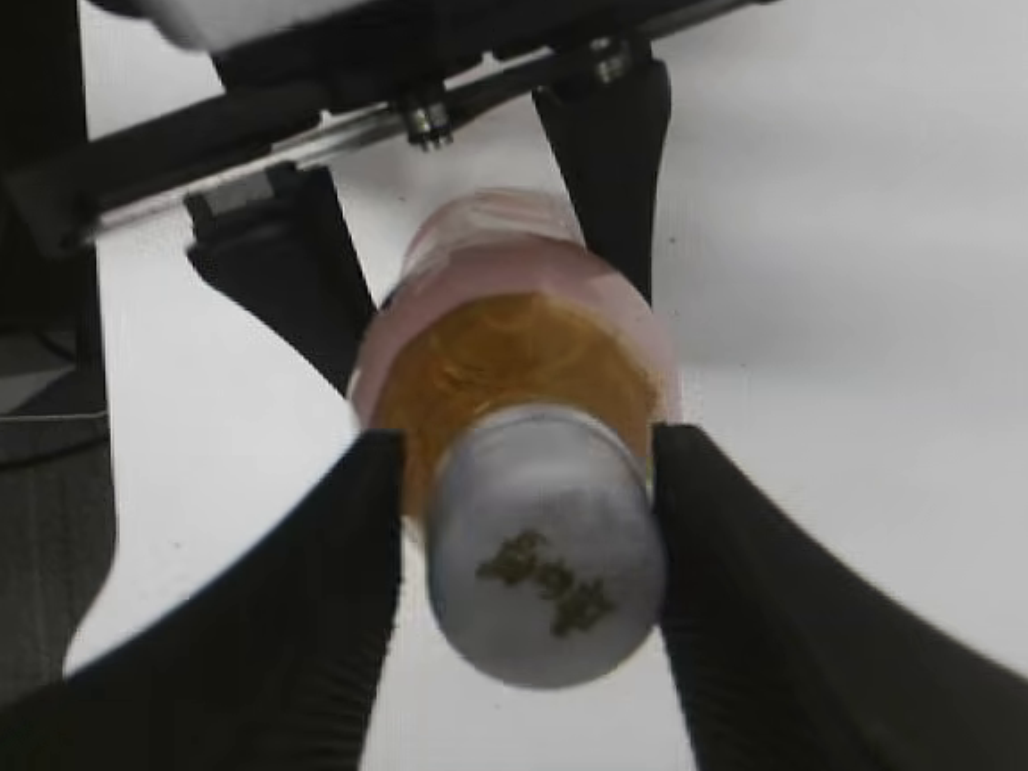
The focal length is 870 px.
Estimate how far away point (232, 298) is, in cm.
16.5
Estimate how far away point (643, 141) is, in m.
0.169
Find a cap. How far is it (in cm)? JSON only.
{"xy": [541, 530], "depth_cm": 9.6}
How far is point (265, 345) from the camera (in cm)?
31.6
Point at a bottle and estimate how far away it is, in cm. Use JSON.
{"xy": [518, 361], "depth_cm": 13.0}
